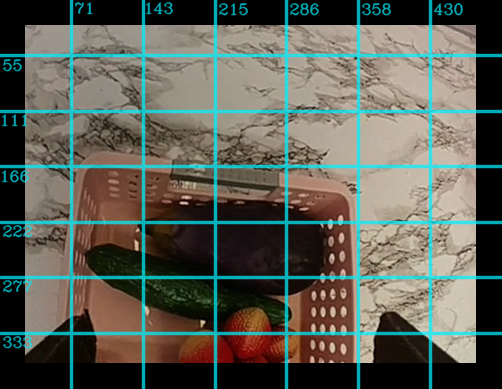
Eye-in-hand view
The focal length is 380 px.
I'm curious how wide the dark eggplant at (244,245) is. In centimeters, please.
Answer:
6.7cm
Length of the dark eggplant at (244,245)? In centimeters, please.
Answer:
14.8cm
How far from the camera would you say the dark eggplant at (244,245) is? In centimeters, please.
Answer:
27.1cm
